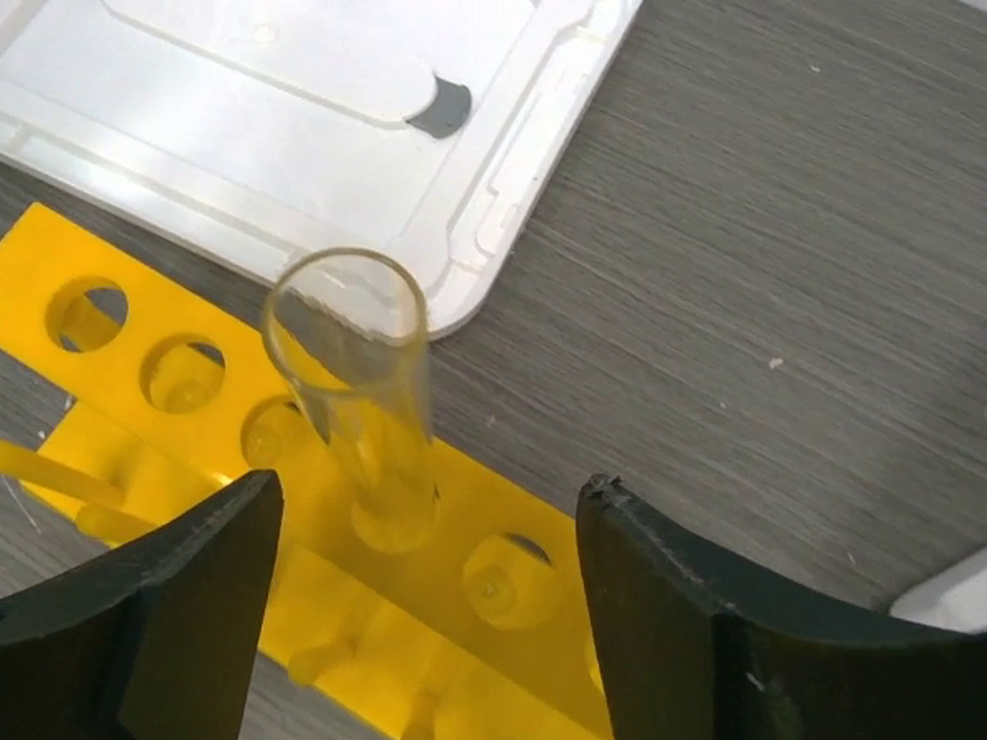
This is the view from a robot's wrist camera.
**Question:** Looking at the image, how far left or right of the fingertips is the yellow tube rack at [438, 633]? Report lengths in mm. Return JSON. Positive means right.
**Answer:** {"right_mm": 3}

